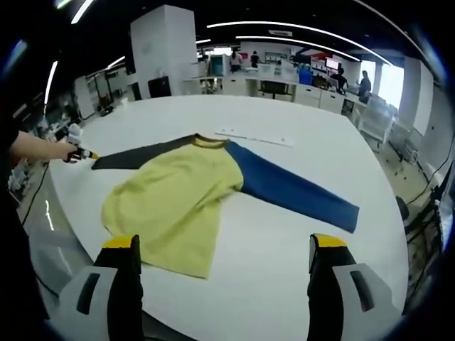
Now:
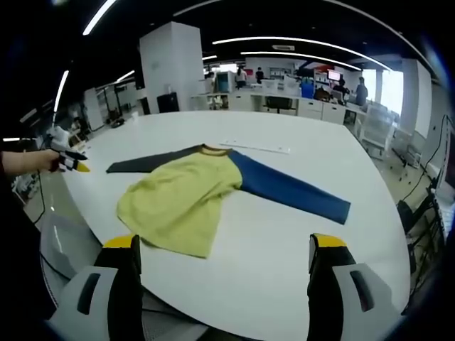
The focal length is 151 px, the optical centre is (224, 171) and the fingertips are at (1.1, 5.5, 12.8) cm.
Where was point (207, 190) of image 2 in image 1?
[204, 193]
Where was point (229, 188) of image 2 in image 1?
[229, 190]
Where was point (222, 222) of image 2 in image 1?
[221, 233]
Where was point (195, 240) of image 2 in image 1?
[192, 257]
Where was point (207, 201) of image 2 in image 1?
[204, 207]
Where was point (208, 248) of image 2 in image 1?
[207, 267]
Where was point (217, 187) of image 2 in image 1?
[215, 189]
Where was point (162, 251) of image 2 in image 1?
[156, 270]
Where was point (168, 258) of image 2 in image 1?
[164, 277]
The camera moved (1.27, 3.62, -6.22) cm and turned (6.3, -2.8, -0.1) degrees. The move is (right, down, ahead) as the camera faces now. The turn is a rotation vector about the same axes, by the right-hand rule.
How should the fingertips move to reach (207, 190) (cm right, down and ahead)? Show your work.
Match in image 1: (204, 193)
Lens distortion: small
With the camera's turn undone = (204, 193) rotated by (-6.3, 2.8, 0.1) degrees = (211, 210)
Shift in y = 210 - 190 = 20 px
Pixels from centre = 210 - 171 = 39 px
Depth = (focal length * move down - pixels from centre * move ahead) / shift = (151 * 3.62 - 39 * (-6.22)) / 20 = (546.62 - (-242.58)) / 20 = 789.2 / 20 = 39.5 cm
Right of the camera ≈ -4.4 cm
Down from the camera ≈ 5.2 cm
From the fingertips = (right, down, depth) - fingertips = (-4.4, 5.2, 39.5) - (1.1, 5.5, 12.8) = (-5.5, -0.3, 26.7) cm
Between the fingers? no
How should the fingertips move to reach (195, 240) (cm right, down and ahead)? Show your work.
Match in image 1: (192, 257)
Lens distortion: too large to triangulate
Estimated depth ≈ 28.6 cm
Right of the camera ≈ -6.1 cm
Down from the camera ≈ 14.5 cm
From the fingertips = (right, down, depth) - fingertips = (-6.1, 14.5, 28.6) - (1.1, 5.5, 12.8) = (-7.2, 9.0, 15.8) cm
Between the fingers? no
